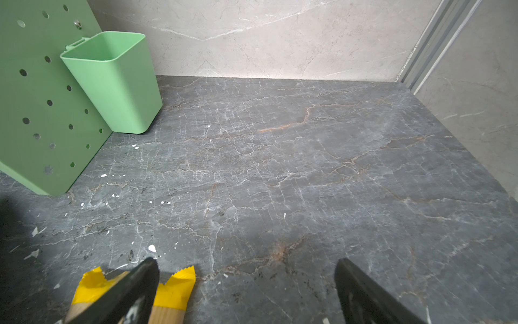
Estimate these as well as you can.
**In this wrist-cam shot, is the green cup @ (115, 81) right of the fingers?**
no

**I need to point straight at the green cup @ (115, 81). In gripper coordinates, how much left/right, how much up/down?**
left by 15.7 centimeters; up by 7.2 centimeters

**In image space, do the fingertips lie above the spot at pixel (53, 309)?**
yes

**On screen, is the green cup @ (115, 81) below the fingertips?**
no

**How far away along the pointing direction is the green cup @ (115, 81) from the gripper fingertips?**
16.2 centimeters

